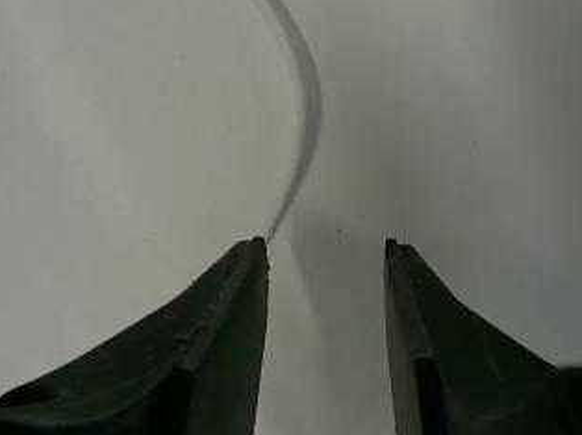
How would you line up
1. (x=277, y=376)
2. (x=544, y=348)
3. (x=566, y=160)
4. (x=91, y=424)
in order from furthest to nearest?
1. (x=277, y=376)
2. (x=544, y=348)
3. (x=566, y=160)
4. (x=91, y=424)

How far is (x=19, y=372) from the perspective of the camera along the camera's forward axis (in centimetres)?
21.6

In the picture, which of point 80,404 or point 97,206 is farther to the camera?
point 97,206

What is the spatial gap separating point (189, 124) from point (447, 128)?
58mm

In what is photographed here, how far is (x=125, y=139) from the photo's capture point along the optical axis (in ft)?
0.565

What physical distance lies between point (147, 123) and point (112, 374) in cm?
9.2

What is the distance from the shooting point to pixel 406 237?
16.7cm

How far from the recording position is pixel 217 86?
6.31 inches

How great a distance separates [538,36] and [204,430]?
0.098 metres

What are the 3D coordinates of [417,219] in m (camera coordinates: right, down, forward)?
(0.029, 0.000, 0.165)

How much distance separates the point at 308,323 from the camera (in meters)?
0.185

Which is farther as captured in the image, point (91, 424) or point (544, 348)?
point (544, 348)

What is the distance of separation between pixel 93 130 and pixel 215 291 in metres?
0.073

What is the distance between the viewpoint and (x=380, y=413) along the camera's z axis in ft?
0.637

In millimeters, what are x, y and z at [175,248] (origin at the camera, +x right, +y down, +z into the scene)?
(-28, 8, 184)

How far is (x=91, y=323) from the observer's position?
20.1cm

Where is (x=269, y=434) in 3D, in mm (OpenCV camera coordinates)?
(-5, 60, 206)

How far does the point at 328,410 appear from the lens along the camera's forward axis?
0.197 m

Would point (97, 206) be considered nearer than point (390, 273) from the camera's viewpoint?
No

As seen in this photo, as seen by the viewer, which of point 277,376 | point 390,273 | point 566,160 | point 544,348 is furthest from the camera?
point 277,376

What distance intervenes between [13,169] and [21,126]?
12mm

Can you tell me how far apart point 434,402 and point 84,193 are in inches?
5.04

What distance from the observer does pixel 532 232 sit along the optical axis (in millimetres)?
160
